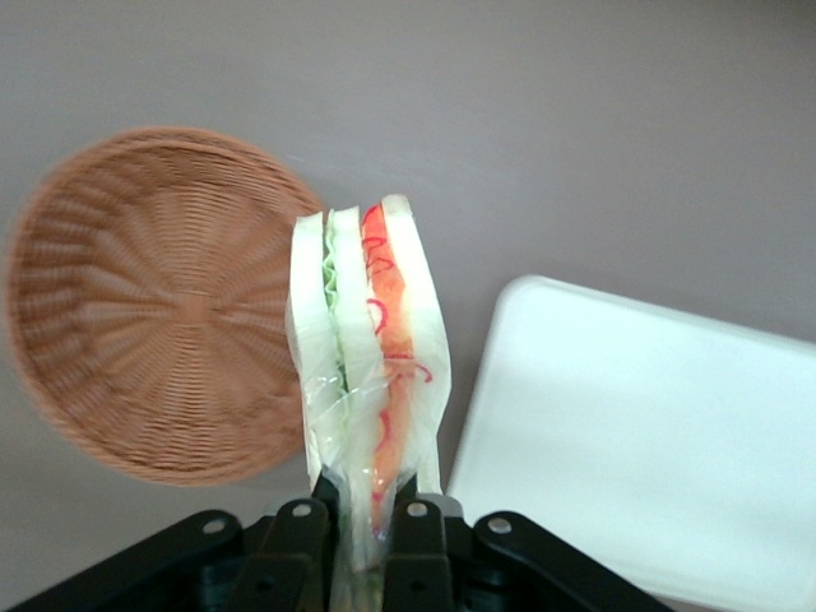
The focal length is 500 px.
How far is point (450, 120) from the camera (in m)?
0.434
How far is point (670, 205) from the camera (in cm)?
44.2
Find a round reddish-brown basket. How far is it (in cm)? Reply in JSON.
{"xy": [148, 268], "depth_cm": 43.6}
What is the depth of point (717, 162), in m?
0.438
